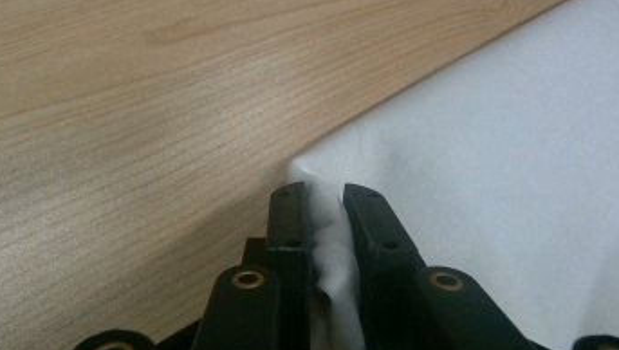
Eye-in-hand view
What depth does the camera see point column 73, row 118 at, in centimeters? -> 10.4 cm
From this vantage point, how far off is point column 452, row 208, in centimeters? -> 12.2 cm
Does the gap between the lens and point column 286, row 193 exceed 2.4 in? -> Yes
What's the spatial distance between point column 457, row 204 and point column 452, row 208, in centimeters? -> 0.3 cm
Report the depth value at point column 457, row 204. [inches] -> 4.9 in
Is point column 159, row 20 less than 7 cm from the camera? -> No
